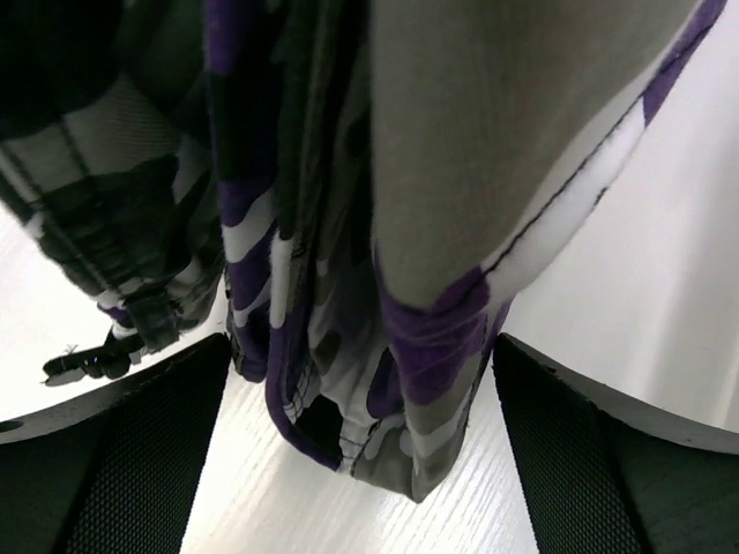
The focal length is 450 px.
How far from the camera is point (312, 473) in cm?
21.8

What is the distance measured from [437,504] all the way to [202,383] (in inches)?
5.54

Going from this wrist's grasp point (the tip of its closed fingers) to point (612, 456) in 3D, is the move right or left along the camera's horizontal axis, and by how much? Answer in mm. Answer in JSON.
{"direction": "right", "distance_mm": 47}

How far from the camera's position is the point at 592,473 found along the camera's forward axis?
0.09 m

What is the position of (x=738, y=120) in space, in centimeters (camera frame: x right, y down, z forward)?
(22.3, -9.7, 27.0)

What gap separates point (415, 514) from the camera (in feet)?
0.70

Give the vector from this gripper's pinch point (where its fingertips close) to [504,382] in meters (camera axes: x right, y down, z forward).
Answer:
(0.045, 0.011, -0.009)

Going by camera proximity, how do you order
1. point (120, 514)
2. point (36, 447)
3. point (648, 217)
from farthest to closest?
point (648, 217) → point (120, 514) → point (36, 447)

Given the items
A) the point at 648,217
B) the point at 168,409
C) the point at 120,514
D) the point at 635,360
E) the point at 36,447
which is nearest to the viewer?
the point at 36,447

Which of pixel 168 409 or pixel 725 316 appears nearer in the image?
pixel 168 409

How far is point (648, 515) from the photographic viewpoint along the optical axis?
69mm

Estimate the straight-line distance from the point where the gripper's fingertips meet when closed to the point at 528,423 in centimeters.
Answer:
5.7

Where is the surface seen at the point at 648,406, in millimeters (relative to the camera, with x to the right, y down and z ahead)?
(55, 25, 88)

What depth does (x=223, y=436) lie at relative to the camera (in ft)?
0.73

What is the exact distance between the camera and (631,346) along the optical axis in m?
0.23

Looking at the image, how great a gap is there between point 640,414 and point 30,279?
11.08 inches

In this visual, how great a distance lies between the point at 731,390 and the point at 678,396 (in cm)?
2.8

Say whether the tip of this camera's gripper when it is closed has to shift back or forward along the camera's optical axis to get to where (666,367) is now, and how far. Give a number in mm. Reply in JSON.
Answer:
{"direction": "forward", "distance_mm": 83}

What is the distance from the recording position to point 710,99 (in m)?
0.27

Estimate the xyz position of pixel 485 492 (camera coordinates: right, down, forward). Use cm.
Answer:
(5.6, 10.2, 21.6)

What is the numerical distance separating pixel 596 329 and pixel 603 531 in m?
0.17

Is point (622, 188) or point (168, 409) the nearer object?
point (168, 409)

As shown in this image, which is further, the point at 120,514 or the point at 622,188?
the point at 622,188

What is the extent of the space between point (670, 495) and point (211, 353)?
11.6 cm

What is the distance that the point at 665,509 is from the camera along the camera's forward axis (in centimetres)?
6.5

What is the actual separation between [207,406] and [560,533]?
97mm

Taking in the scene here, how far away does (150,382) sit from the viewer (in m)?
0.10
